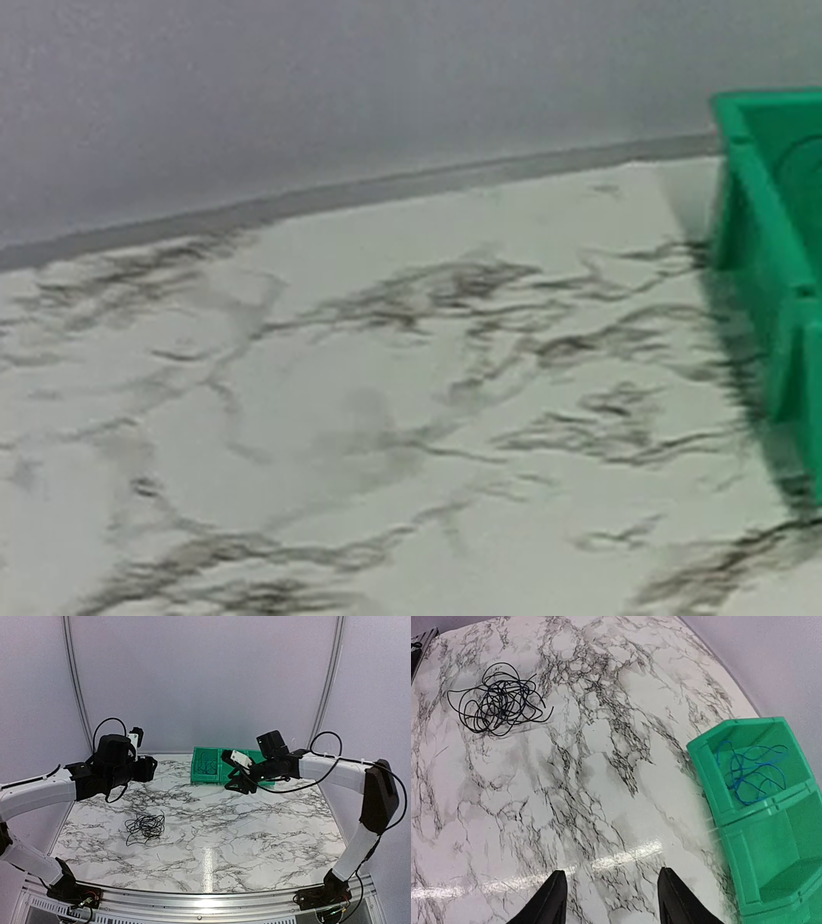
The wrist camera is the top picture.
**Question:** How far is point <173, 364> from point <651, 226>?
1. 35.7 centimeters
2. 54.1 centimeters
3. 23.6 centimeters
**Answer:** 3

**Question:** How far is point <774, 20> from point <309, 140>?
1. 25.1 centimeters
2. 14.9 centimeters
**Answer:** 1

**Question:** How far is point <417, 220> from point <53, 251>?
1. 88.3 centimeters
2. 19.5 centimeters
3. 41.5 centimeters
**Answer:** 2

**Question:** What is the depth separation between point <173, 435> and point <417, 220>, the farther of the two?
1. 32.7 centimeters
2. 15.6 centimeters
3. 7.5 centimeters
4. 3.6 centimeters
**Answer:** 3

**Question:** Quick one: depth of point <173, 364>?
1. 46.8 centimeters
2. 30.2 centimeters
**Answer:** 1

**Question:** Tell me how far into the scene point <774, 20> sits, measured from the camera.
1. 51.0 centimeters
2. 93.2 centimeters
3. 170.3 centimeters
4. 311.2 centimeters
**Answer:** 1

**Question:** How far away from the viewer does point <309, 140> sit?
1. 117.8 centimeters
2. 258.0 centimeters
3. 53.8 centimeters
4. 565.2 centimeters
**Answer:** 3

